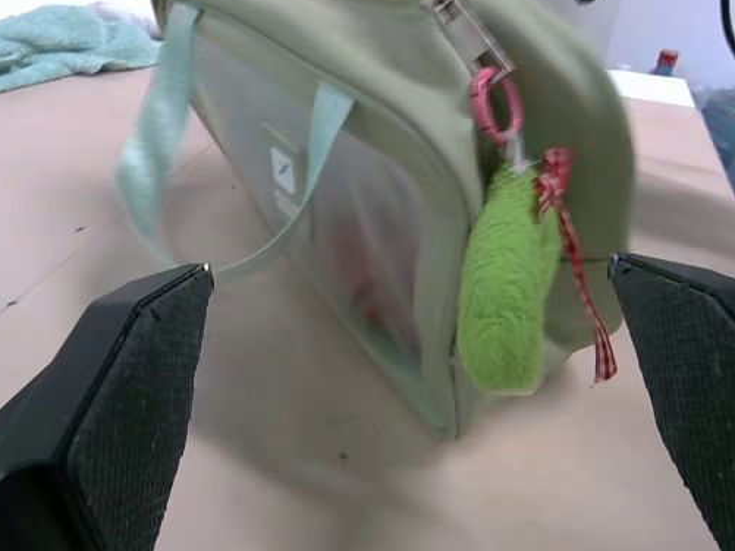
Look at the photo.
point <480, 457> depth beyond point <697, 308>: 15.6 centimeters
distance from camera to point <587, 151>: 17.0 centimeters
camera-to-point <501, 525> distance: 21.4 centimeters
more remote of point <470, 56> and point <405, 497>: point <405, 497>
